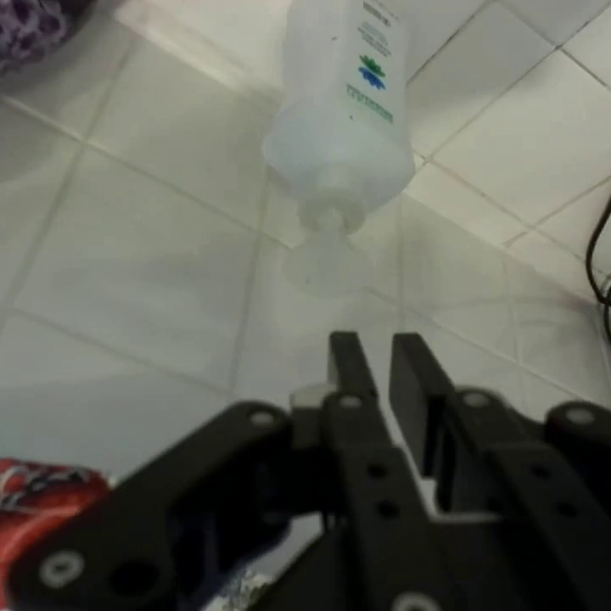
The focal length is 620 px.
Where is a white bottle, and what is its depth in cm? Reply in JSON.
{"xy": [338, 149], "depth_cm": 28.4}
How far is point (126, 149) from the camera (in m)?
0.348
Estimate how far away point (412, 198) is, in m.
0.484
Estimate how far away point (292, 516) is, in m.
0.125
